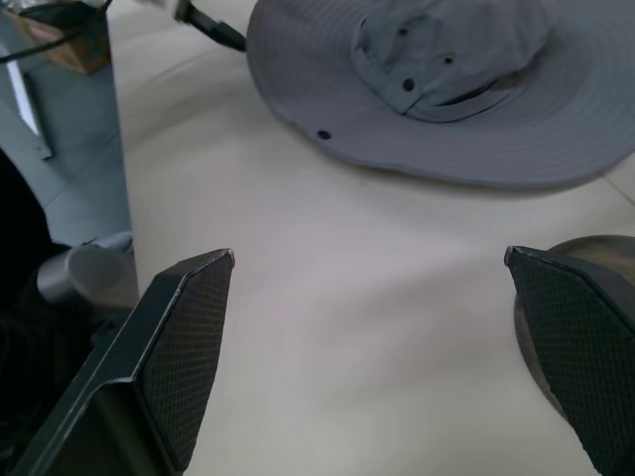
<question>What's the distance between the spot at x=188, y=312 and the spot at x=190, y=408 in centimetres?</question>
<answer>1.7</answer>
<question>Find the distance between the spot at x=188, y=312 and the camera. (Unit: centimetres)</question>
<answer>7.0</answer>
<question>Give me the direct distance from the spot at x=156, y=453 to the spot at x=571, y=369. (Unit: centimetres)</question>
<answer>7.7</answer>
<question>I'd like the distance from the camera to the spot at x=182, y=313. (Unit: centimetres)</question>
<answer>6.8</answer>
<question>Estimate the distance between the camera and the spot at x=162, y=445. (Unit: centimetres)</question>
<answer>6.1</answer>
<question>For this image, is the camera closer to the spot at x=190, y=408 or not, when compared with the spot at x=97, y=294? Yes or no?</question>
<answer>Yes</answer>
